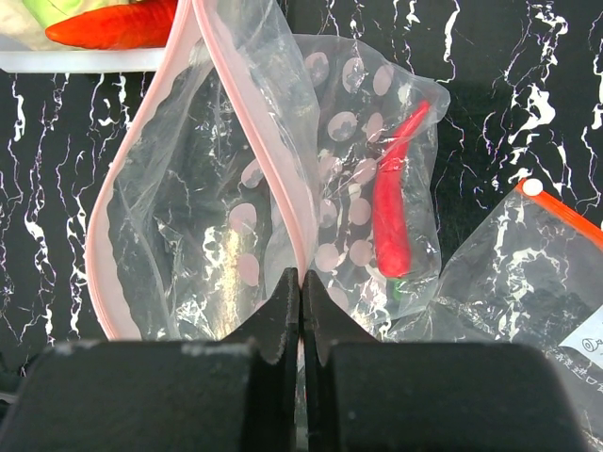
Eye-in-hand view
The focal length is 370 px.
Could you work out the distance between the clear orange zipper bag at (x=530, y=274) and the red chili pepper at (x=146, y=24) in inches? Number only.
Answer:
15.8
